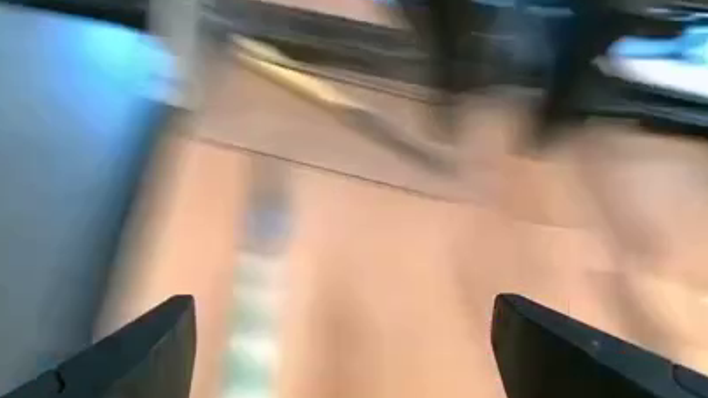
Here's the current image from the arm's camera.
What is the distance between the camera and the patterned handle at <251, 323>? A rough figure will do.
316 mm.

What is the distance between the camera and the spot at <269, 60>? A rough figure will do.
511 mm.

What is the distance between the camera and the spot at <652, 323>? A rough figure will do.
406 mm.

What is the distance between the camera and the spot at <81, 200>? A rough figure will do.
353 mm.

What is the distance between the camera and the spot at <675, 293>? A rough figure will do.
428 mm.

What is the distance between the camera and the spot at <74, 297>? A rough figure will do.
299 mm.

Which is farther out, the spot at <537, 319> or the spot at <612, 246>?
The spot at <612, 246>.

